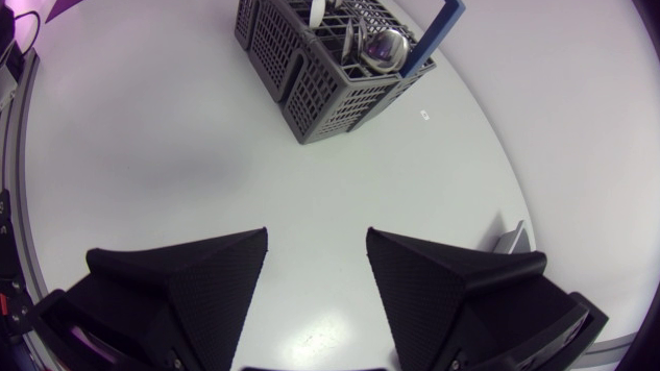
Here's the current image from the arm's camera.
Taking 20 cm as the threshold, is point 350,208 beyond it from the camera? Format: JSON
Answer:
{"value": true}
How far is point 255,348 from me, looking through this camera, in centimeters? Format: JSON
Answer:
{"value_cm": 18.4}
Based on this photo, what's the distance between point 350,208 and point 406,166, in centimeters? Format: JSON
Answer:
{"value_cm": 11.3}
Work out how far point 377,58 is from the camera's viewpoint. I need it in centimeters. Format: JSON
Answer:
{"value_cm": 16.3}
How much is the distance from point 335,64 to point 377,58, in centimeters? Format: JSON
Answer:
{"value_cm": 3.5}
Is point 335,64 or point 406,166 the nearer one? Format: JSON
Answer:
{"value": "point 335,64"}
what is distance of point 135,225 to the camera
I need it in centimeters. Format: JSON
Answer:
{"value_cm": 17.0}
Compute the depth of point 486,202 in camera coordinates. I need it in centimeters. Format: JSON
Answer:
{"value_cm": 39.0}
